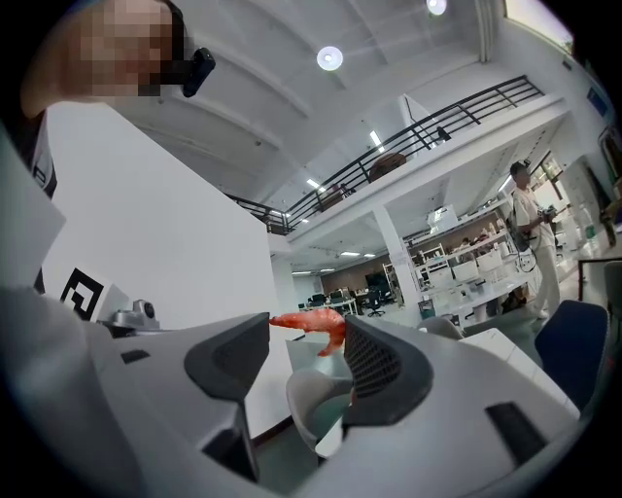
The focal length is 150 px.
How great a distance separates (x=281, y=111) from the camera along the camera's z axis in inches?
120.15

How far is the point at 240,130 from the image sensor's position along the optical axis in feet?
10.735

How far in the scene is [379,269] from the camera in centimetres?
675.6

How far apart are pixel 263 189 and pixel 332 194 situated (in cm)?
329.8

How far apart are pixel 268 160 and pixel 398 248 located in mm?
4596

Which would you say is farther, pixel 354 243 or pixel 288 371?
pixel 354 243

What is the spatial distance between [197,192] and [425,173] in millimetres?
3082

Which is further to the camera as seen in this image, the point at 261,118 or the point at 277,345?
the point at 261,118

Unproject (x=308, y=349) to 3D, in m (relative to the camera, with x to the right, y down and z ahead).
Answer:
(-0.028, 2.418, 2.983)

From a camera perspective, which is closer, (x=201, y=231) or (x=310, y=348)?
(x=201, y=231)

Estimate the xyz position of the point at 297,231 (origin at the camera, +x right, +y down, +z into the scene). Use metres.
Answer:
(-0.299, -0.369, 3.641)

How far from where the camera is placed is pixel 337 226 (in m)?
2.980

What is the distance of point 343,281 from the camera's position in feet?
22.843

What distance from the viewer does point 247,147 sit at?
3.798 metres

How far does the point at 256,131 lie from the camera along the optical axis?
10.877ft

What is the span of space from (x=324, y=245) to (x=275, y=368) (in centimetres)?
380.7

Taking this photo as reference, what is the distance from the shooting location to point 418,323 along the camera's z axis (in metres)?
1.798
